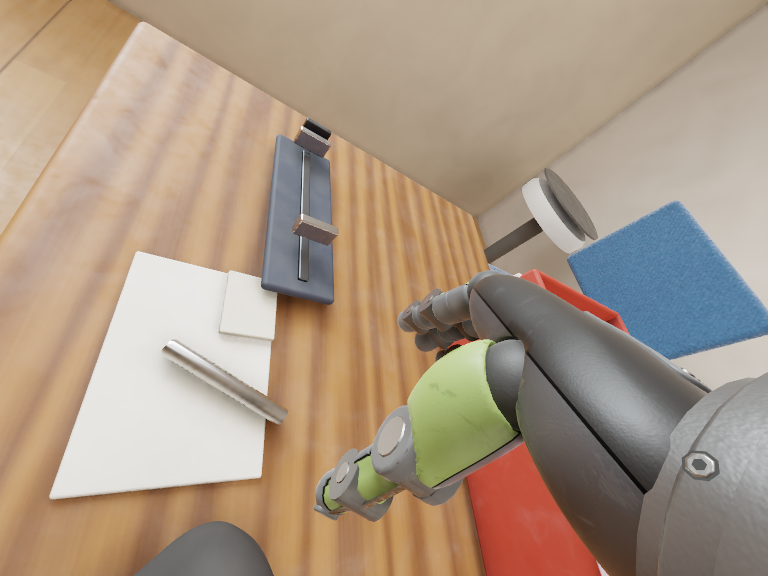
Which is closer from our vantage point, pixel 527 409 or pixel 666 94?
pixel 527 409

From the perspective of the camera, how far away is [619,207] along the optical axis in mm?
2018

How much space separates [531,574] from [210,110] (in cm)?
77.0

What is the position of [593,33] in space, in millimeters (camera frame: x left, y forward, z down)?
(-1140, 1733, -1384)

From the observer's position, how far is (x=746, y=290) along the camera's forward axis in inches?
37.62

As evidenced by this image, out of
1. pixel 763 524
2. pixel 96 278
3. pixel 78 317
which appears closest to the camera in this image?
pixel 763 524

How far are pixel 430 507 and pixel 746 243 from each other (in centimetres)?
209.2

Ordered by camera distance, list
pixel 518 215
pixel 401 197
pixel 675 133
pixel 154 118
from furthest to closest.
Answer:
pixel 518 215
pixel 675 133
pixel 401 197
pixel 154 118

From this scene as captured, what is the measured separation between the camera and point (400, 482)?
0.316ft

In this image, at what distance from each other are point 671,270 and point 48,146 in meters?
2.082

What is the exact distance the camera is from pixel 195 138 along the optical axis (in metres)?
0.456

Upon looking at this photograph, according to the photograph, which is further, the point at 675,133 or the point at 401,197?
the point at 675,133

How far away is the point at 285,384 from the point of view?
1.219ft

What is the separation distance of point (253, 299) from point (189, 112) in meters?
0.316

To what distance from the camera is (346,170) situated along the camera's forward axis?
658mm

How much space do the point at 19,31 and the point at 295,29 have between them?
102.9cm

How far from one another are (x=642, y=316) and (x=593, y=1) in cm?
162.5

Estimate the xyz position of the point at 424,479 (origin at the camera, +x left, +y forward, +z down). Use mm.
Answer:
(-12, 92, 55)

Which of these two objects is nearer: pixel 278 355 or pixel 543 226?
pixel 278 355

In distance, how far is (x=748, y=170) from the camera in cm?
159.6

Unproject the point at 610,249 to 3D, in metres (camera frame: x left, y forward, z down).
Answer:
(-0.903, 1.270, -0.153)

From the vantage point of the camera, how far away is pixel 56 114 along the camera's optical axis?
105.4 centimetres

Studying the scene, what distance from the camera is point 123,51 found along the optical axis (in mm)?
450
